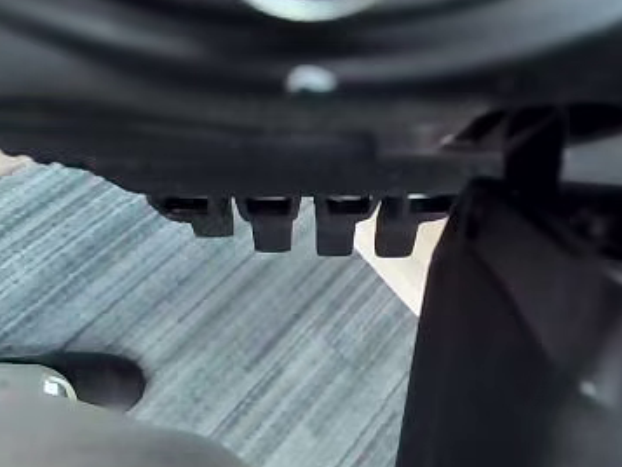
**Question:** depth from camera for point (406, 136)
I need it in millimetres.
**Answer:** It's about 61 millimetres away.

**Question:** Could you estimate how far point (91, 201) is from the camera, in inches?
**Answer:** The depth is 24.1 inches.

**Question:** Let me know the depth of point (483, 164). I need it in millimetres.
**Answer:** Looks like 70 millimetres.

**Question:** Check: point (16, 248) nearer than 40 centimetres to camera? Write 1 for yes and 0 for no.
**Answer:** 0

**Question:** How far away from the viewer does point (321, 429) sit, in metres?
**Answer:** Maybe 0.656 metres.

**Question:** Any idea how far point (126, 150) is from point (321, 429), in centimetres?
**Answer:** Around 64.7 centimetres, point to point.

